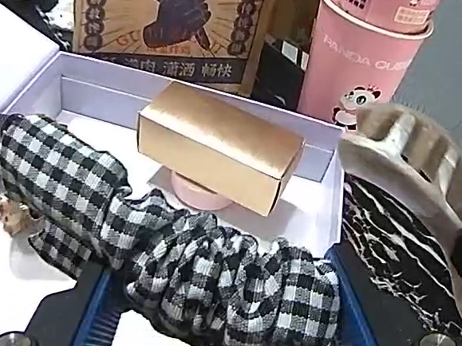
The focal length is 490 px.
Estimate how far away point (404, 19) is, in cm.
30.0
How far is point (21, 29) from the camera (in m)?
0.344
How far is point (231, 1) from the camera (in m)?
0.367
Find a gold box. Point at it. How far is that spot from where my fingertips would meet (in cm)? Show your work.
Where the fingertips would meet: at (218, 251), depth ≈ 13.1 cm
Gold box: at (215, 143), depth ≈ 30.0 cm
Forward = object depth − fingertip depth = 30.0 − 13.1 = 16.9 cm
Right of the fingertips ≈ -0.3 cm
Down from the fingertips ≈ -2.3 cm
Straight-line distance = √(forward² + right² + down²) = √(16.9² + (-0.3)² + (-2.3)²) = 17.1 cm
